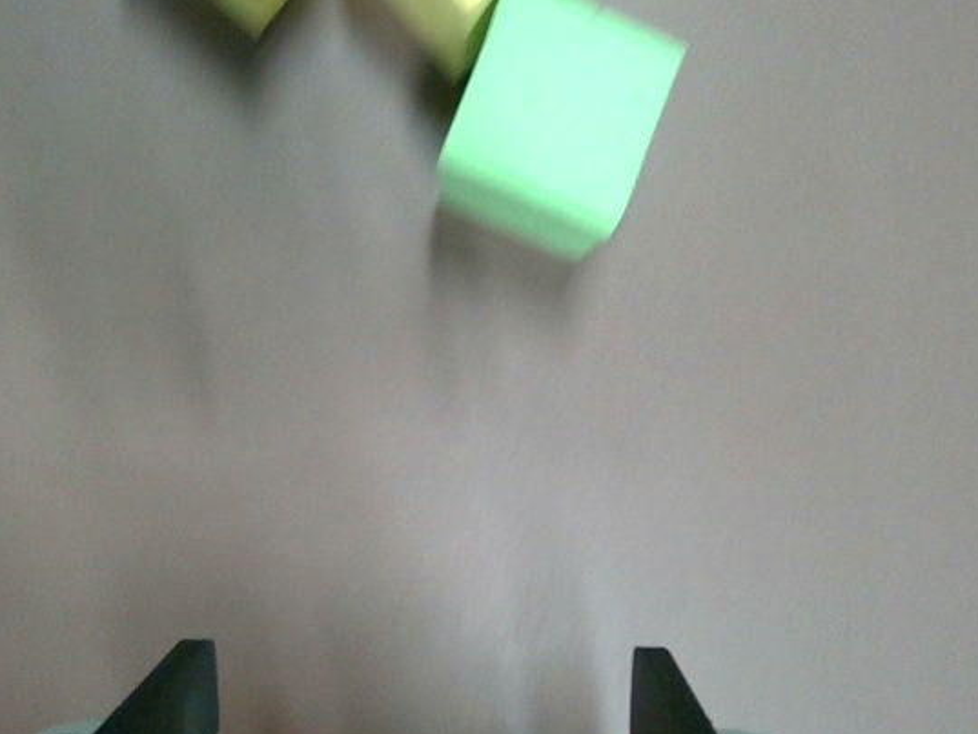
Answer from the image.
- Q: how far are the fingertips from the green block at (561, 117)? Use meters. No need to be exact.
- Close to 0.17 m.
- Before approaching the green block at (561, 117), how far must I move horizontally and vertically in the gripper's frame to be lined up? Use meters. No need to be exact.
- Move the gripper 0.04 m to the right and 0.15 m up.
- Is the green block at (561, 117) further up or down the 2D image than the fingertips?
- The green block at (561, 117) is further up in the 2D image.
